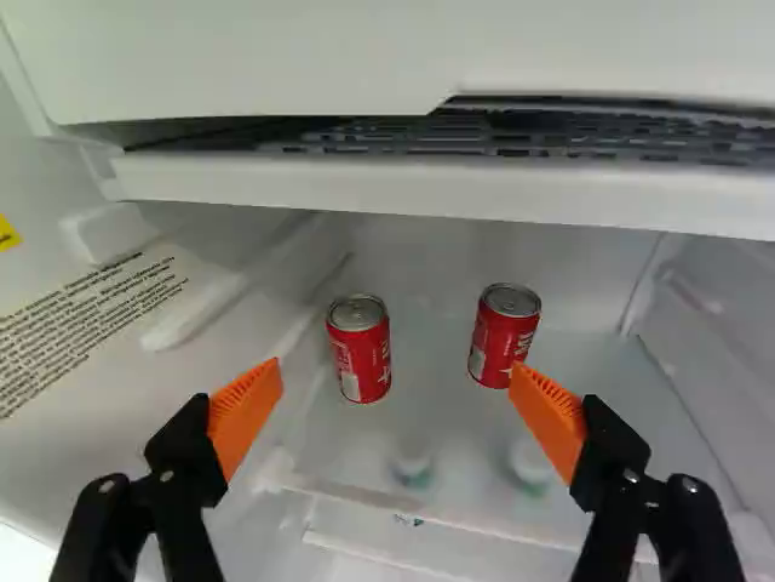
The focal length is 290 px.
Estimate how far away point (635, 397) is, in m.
0.321
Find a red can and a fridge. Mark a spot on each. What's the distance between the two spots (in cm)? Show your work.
Red can: at (510, 308), depth ≈ 26.6 cm
Fridge: at (230, 166), depth ≈ 9.8 cm
Difference across the image ≈ 16.8 cm
Depth difference = 26.6 - 9.8 = 16.8 cm
Straight-line distance = sqrt(difference across the image^2 + depth difference^2) = sqrt(16.8^2 + 16.8^2) = 23.8 cm
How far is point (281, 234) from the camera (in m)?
0.230
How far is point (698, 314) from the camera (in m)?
0.286
